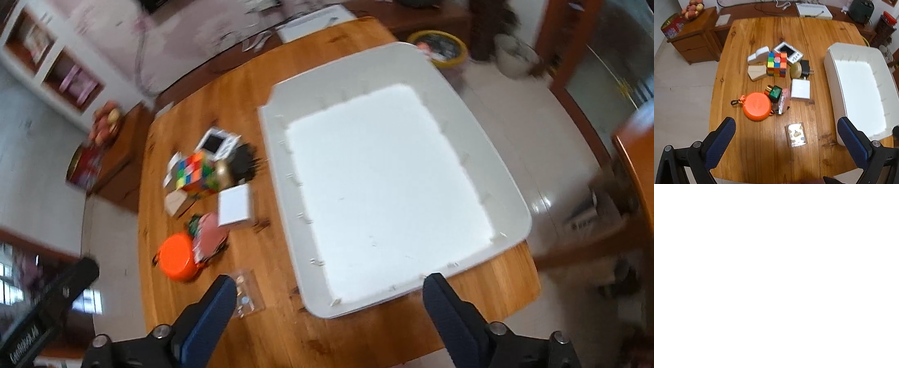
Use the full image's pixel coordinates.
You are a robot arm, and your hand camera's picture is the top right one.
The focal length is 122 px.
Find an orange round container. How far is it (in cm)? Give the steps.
Position in the image: (757, 106)
Endpoints: (742, 106), (771, 106)
Size in pixels = 771 − 742 = 29 px
Physical size ≈ 7.5 cm
Distance from the camera = focal length × physical size ÷ size in pixels = 122 × 7.5 ÷ 29 = 31.6 cm
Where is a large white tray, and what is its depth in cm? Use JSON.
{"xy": [834, 77], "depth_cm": 32.3}
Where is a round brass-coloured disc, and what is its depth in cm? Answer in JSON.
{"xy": [795, 70], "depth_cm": 35.2}
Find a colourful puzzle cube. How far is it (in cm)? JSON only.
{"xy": [777, 64], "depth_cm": 34.3}
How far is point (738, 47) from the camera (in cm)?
43.4
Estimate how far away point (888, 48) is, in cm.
117.6
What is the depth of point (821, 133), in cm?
31.5
